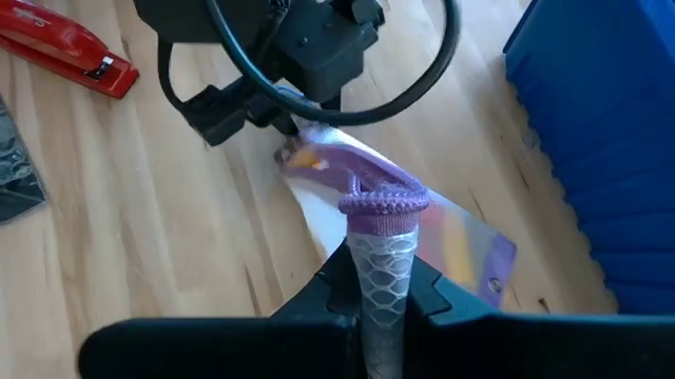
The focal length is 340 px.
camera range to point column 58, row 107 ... 33.6 centimetres.
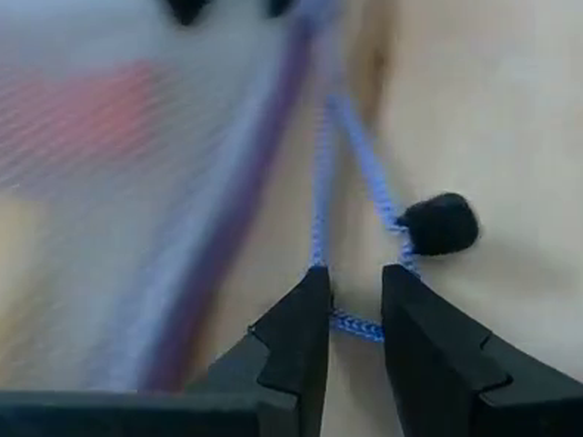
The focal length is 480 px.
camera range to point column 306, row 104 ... 12.9 centimetres.
